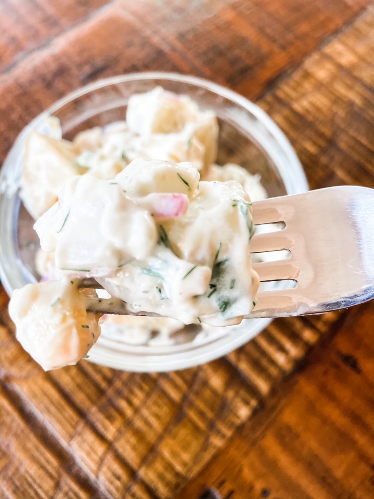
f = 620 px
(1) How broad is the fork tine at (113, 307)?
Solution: 3mm
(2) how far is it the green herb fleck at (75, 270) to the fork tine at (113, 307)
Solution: 16mm
